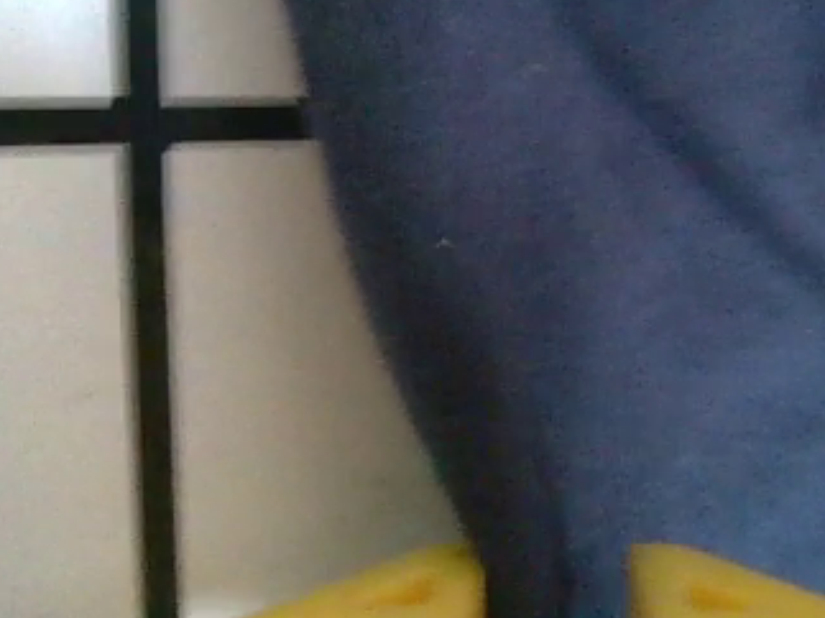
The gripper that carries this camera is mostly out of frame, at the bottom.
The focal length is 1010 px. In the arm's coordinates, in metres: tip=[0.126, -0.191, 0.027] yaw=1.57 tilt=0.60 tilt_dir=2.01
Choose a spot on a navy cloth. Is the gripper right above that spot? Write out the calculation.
Navy cloth: pixel (823, 6)
Spot straight below the gripper: (512, 548)
Error right in the image ≈ 0.046 m
Error up in the image ≈ 0.053 m
Image right, in the arm's axes = (cos(yaw), sin(yaw)) = (cos(1.57), sin(1.57)) = (0.001, 1.000)
Image up, in the arm's axes = (-sin(yaw), cos(yaw)) = (-1.000, 0.001)
Move = error right × image right + error up × image up = 0.046 × (0.001, 1.000) + 0.053 × (-1.000, 0.001) = (-0.053, 0.046) m
New position = tip + move = (0.126, -0.191) + (-0.053, 0.046) = (0.073, -0.145) m
Length of the move = √((-0.053)² + 0.046²) = 0.070 m
Lined up (within 0.02 m)? 0.070 ≥ 0.02, so no
